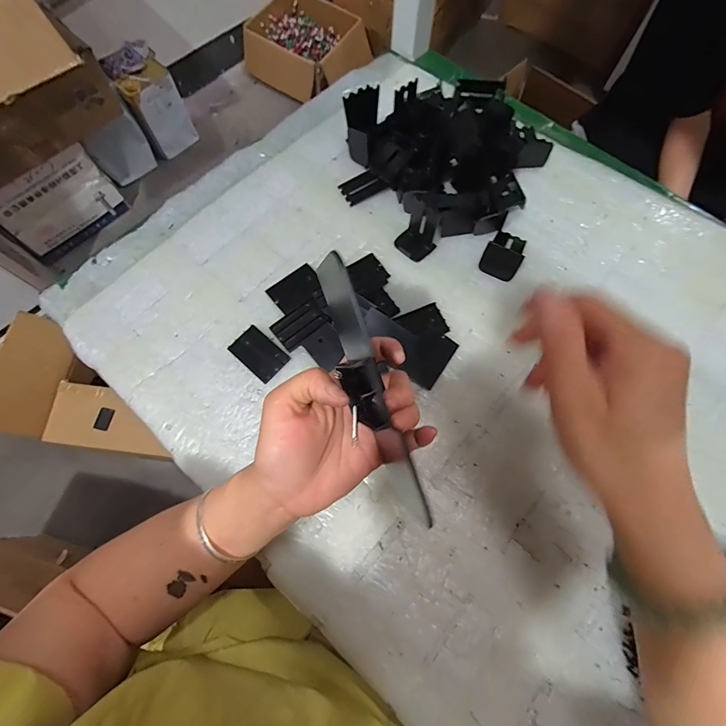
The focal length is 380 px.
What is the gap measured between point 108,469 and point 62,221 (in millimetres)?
865

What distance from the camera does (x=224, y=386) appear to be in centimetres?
36.4

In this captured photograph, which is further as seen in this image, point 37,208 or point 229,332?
point 37,208

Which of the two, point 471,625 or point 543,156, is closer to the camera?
point 471,625

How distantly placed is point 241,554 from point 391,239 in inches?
13.05

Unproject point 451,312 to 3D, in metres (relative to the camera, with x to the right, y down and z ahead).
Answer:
(0.091, -0.052, 0.388)

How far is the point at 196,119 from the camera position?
1487mm

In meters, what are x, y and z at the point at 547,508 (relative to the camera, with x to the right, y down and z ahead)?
(0.160, 0.126, 0.329)

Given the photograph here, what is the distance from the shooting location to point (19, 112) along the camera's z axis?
0.958 meters

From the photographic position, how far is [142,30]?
1.285 metres

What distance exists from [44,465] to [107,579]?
1.094m

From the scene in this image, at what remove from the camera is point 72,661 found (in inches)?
8.92

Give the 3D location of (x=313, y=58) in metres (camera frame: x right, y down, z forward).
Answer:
(-0.202, -1.232, 1.534)

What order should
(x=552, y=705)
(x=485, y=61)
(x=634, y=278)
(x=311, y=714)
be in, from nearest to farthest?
(x=311, y=714) → (x=552, y=705) → (x=634, y=278) → (x=485, y=61)

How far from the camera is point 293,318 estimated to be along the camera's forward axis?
0.383 metres

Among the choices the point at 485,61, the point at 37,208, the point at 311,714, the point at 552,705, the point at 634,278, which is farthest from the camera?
the point at 485,61

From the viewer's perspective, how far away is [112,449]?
43.98 inches

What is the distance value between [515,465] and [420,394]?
0.106 meters

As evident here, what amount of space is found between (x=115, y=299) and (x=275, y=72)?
1.638 meters

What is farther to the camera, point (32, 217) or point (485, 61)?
point (485, 61)

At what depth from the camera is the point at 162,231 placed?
1.408ft

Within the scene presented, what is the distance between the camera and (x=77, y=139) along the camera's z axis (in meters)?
1.161

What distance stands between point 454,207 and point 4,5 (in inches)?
40.96
